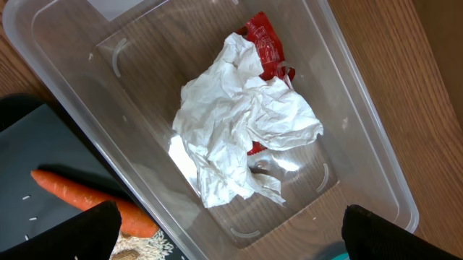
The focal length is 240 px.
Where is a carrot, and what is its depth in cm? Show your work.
Pixel: (81, 196)
Edges: (36, 169), (155, 232)
Size in the image = √((155 - 36)² + (232 - 169)²) = 135 px
Actual size ≈ 13.2 cm
Depth = focal length · actual size / size in the image = 240 · 13.2 / 135 = 23.5 cm
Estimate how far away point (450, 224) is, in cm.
36.6
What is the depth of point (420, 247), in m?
0.061
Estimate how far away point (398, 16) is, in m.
0.287
